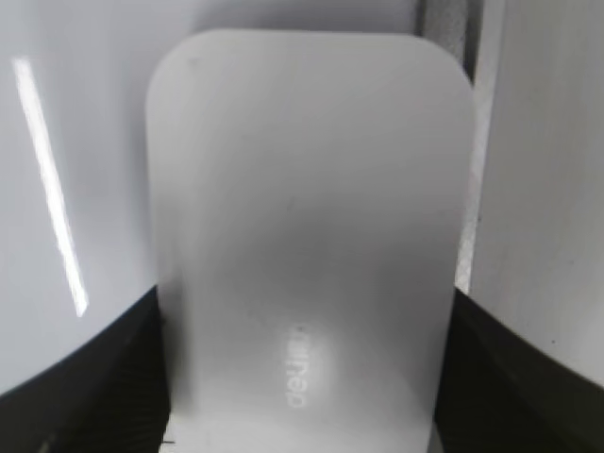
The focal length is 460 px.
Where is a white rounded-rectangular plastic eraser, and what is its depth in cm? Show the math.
Pixel: (308, 237)
Edge pixels: (155, 241), (459, 241)
Apparent span = 459 - 155 = 304 px
Actual span ≈ 5.9 cm
Distance from the camera = focal length × actual span / apparent span = 460 × 5.9 / 304 = 8.9 cm
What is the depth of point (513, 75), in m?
0.113
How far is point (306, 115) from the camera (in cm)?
8.2
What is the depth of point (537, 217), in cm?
12.6
